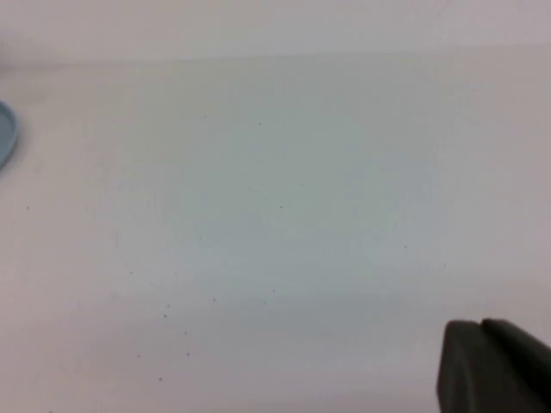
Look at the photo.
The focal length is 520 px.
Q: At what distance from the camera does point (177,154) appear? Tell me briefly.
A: The depth is 40.4 cm.
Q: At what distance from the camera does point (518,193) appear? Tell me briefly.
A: The depth is 38.5 cm.
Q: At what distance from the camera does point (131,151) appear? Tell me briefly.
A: The depth is 40.4 cm.
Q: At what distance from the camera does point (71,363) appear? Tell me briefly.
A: The depth is 27.5 cm.
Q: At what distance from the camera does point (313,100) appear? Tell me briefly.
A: The depth is 46.4 cm.
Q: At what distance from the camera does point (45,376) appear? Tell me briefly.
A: The depth is 26.9 cm.
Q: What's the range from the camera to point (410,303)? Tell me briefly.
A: It's about 31.1 cm away.
